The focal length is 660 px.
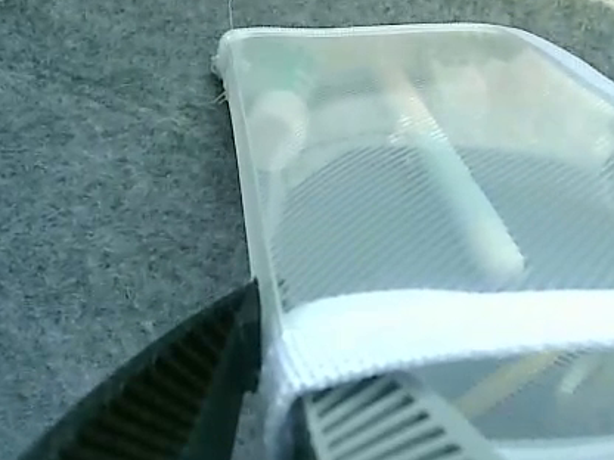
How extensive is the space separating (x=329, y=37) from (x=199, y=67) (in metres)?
0.057

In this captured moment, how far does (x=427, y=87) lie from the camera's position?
27.5 centimetres

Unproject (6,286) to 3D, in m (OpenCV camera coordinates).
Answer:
(-0.126, 0.024, 0.277)

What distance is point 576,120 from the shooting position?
27.6 centimetres

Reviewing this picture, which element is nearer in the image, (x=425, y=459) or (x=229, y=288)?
(x=425, y=459)

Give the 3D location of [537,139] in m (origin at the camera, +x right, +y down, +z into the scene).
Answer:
(0.093, -0.037, 0.271)

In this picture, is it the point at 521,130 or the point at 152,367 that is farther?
the point at 521,130

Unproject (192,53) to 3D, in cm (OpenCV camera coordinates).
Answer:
(-4.9, -7.6, 28.4)

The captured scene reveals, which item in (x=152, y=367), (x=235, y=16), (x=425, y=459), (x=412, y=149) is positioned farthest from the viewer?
(x=235, y=16)

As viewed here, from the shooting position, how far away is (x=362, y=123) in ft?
0.867

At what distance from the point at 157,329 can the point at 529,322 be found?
19.7 centimetres

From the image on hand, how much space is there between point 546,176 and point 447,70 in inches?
2.33

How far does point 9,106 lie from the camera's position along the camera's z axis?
0.280 m

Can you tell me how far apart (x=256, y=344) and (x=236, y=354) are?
0.034ft

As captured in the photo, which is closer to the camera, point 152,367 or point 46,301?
point 152,367

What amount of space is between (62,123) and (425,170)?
0.154 metres

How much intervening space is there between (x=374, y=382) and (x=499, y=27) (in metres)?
0.229

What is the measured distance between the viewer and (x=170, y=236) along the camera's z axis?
281 millimetres

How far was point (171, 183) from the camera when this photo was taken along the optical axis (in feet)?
0.924

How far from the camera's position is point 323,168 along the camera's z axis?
252mm

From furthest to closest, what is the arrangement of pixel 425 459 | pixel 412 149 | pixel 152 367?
pixel 412 149
pixel 152 367
pixel 425 459

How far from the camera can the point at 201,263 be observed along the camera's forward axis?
281mm

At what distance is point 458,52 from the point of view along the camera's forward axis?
11.11 inches
